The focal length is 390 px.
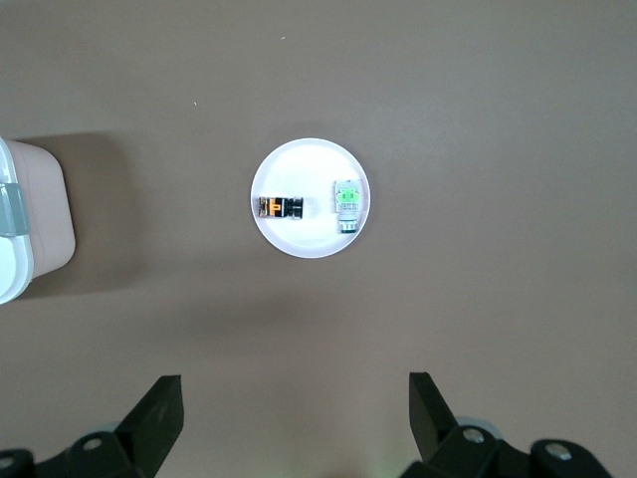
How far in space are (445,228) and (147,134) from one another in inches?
19.42

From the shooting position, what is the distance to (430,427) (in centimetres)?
11.7

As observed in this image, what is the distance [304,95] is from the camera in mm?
589

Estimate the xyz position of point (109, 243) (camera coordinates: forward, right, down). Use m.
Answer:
(0.628, -0.346, 0.005)

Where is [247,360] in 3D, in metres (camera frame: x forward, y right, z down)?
(0.652, -0.125, 0.204)

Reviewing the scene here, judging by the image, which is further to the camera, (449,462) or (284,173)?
(284,173)

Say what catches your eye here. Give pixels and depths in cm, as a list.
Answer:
- orange switch [281, 208]: 57.8 cm
- small pink plate [310, 244]: 61.5 cm

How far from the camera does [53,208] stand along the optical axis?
0.564m

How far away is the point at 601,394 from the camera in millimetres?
645

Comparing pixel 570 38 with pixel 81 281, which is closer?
pixel 570 38

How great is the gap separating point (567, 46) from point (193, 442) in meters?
0.886

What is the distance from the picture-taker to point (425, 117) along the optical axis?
0.590 metres

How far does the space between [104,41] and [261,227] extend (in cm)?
37.3

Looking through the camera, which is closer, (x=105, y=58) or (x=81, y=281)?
(x=105, y=58)

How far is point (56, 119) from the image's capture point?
1.977ft

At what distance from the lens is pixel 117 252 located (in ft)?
2.068

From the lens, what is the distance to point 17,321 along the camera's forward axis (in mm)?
652

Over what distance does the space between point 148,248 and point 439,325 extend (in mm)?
494
